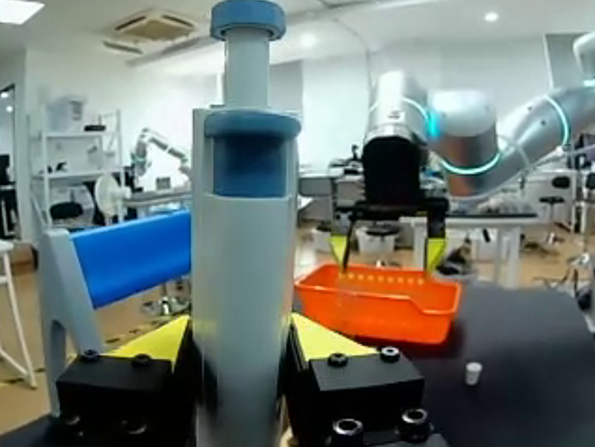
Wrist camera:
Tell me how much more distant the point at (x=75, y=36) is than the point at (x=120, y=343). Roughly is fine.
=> Around 1.6 meters
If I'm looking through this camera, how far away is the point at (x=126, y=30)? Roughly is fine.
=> Around 3.8 meters
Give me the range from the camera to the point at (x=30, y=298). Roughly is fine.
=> Around 2.7 meters
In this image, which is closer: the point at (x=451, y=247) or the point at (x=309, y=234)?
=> The point at (x=451, y=247)
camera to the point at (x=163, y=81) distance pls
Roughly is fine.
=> Around 5.8 meters
